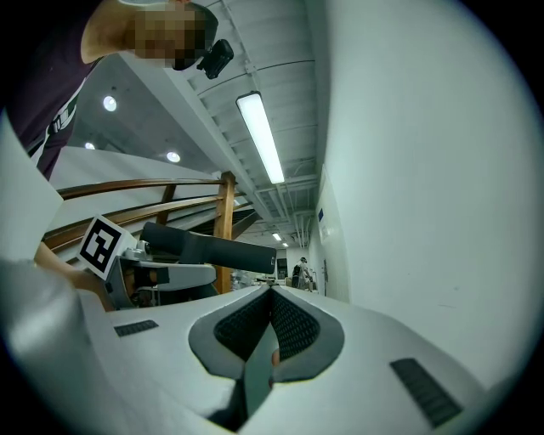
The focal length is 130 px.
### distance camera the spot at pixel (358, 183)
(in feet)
2.3 feet

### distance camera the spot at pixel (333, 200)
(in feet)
4.1 feet

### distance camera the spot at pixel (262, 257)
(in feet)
0.7 feet

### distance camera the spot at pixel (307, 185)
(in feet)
6.9 feet

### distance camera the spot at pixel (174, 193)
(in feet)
7.2 feet

